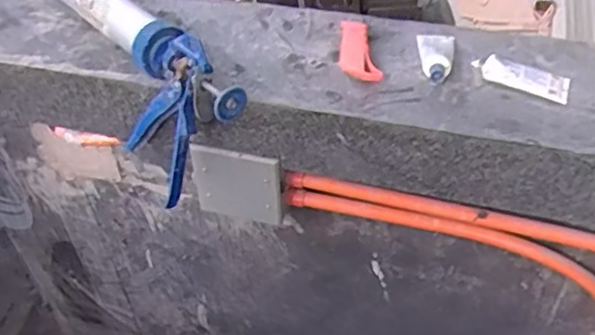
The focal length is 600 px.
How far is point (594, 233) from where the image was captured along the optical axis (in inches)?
28.06

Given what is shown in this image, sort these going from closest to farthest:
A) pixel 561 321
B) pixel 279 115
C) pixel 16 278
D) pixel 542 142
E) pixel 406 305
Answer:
pixel 542 142 → pixel 279 115 → pixel 561 321 → pixel 406 305 → pixel 16 278

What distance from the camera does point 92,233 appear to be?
3.698ft

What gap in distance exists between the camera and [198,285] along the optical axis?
1157 millimetres

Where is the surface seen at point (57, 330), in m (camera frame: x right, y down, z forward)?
(-0.580, 0.393, 1.444)

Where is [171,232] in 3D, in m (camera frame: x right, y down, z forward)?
(-0.223, 0.115, 1.060)

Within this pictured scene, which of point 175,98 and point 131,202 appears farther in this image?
point 131,202

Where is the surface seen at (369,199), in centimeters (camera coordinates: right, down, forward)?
(9.6, 4.2, 79.0)

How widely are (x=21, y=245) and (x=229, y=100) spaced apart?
2.554ft

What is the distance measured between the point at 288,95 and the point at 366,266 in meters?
0.362

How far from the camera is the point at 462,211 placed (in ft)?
2.466

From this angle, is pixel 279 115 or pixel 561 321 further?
pixel 561 321

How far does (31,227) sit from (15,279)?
0.551 feet

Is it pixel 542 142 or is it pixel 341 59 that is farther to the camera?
pixel 341 59

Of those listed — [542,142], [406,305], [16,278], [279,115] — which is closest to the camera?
[542,142]

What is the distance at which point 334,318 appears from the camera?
1108 millimetres

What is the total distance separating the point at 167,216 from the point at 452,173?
0.536 m

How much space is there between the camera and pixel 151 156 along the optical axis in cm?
91.2

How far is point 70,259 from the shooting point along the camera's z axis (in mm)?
1210

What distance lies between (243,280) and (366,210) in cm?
35.3

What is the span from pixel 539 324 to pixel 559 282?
0.375 feet

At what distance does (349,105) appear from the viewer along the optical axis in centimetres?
67.9

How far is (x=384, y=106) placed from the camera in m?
0.671
